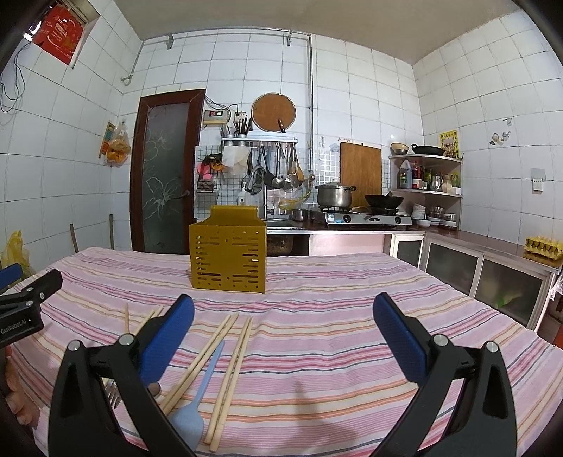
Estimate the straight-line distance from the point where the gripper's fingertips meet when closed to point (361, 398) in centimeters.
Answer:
14.7

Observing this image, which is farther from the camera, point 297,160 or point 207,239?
point 297,160

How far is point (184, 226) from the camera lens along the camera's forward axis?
5.520ft

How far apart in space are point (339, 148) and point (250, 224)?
157.9 centimetres

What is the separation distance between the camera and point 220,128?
157.9cm

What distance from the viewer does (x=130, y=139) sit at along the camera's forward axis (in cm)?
146.1

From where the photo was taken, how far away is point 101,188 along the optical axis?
4.477 ft

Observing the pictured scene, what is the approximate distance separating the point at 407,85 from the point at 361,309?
8.771 ft

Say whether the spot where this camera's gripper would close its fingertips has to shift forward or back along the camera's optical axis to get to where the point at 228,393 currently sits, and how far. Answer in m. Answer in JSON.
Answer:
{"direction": "forward", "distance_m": 0.032}

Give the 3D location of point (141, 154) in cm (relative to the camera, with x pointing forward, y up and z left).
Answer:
(151.9, 67.0, 122.9)

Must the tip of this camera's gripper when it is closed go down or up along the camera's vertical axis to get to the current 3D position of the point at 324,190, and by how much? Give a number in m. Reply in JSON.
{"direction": "up", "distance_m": 0.306}

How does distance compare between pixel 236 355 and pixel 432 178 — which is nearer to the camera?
pixel 236 355

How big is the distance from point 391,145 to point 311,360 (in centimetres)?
217.3

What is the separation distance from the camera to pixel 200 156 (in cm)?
159.5

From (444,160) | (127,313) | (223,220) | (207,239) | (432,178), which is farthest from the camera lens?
(432,178)

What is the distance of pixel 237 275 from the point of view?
40.9 centimetres

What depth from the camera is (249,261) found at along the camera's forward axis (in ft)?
1.328

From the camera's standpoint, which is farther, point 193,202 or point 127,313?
point 193,202

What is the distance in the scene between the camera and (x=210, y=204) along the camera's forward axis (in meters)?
1.669

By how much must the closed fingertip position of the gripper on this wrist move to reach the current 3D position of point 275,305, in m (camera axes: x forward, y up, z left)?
(0.217, -0.088, 0.012)

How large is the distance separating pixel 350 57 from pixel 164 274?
8.054 feet

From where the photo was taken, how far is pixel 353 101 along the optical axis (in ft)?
5.636

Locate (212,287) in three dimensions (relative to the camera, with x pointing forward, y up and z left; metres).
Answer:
(0.410, -0.114, 0.140)

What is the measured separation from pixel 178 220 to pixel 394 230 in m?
1.666

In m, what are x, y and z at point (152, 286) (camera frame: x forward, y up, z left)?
(0.379, -0.115, 0.266)

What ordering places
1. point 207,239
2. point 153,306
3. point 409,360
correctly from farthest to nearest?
point 207,239 > point 153,306 > point 409,360

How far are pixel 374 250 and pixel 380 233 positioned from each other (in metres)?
0.154
